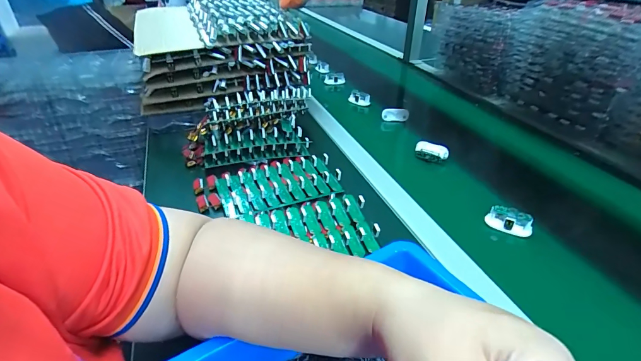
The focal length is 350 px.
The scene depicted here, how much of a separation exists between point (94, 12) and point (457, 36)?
6.352 feet

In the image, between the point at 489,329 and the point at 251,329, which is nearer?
the point at 489,329

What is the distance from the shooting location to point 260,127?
66.2 cm

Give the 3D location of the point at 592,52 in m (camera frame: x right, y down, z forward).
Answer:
(0.500, -0.236, 0.650)

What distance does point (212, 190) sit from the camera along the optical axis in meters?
0.567

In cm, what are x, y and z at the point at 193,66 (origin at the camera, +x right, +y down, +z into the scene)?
(-24.5, -22.0, 68.3)

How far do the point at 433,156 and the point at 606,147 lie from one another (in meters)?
0.323

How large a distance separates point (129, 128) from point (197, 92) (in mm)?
518

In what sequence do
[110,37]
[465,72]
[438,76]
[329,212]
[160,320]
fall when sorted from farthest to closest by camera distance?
[110,37]
[438,76]
[465,72]
[329,212]
[160,320]

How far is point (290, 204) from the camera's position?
533 millimetres

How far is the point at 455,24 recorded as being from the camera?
1.009m

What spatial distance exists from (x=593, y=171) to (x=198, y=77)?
773 mm

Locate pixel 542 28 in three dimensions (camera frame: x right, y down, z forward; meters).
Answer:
(0.475, -0.325, 0.754)

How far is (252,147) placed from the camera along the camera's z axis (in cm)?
62.0

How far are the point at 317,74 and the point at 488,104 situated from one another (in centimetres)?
51.9

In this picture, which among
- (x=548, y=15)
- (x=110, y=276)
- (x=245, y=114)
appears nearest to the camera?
(x=110, y=276)

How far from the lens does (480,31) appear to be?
0.920m

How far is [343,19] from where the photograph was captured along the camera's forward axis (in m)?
2.098

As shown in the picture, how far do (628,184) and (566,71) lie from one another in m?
0.250

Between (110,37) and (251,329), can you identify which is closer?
(251,329)

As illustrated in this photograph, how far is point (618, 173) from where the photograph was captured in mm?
627

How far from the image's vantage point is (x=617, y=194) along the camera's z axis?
0.615m

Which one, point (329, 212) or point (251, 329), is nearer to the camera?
point (251, 329)
